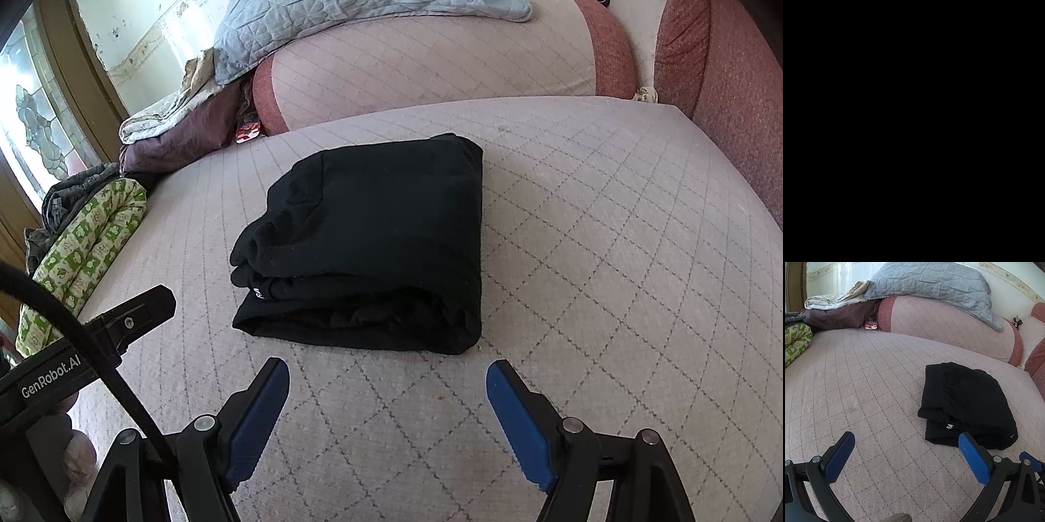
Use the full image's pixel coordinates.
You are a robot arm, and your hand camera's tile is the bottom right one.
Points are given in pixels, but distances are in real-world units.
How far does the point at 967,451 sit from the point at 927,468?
0.10 metres

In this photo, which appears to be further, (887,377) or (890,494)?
(887,377)

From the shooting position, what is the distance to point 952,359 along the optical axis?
0.39 m

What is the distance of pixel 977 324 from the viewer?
0.45 meters

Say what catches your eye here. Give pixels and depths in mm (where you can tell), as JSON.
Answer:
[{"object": "pink bolster", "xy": [948, 327], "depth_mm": 489}, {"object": "pink quilted bed", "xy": [859, 390], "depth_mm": 247}, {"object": "grey-blue quilted pillow", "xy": [927, 284]}]

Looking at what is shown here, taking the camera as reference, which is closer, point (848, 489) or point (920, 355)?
point (848, 489)

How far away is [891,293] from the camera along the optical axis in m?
0.45

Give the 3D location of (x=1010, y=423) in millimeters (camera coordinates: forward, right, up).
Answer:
(168, 175, -55)

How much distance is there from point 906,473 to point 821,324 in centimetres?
72.7

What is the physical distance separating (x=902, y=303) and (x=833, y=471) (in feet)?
2.04

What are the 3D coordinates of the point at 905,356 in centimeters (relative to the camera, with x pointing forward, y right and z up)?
(36.0, -2.8, 10.6)

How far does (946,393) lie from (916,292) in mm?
513

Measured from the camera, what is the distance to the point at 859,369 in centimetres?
29.3

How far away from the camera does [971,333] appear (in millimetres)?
479

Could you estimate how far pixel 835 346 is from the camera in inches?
14.79

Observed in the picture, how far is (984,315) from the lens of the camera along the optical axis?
0.40 metres

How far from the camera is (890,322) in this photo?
0.51 metres

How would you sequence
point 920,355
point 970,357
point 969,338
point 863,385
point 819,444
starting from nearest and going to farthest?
1. point 819,444
2. point 863,385
3. point 920,355
4. point 970,357
5. point 969,338
